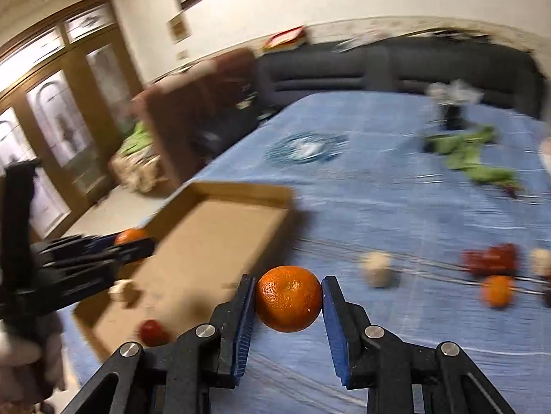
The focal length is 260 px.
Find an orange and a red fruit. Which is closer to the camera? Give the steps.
Orange: pixel (289, 297), depth ≈ 10.8 cm
Red fruit: pixel (152, 331), depth ≈ 21.6 cm
Compare the depths: 10.8 < 21.6
Closer: orange
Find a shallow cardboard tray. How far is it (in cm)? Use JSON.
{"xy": [219, 231], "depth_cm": 35.7}
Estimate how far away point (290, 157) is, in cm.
47.4
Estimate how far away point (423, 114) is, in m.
0.491
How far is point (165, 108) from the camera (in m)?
1.338
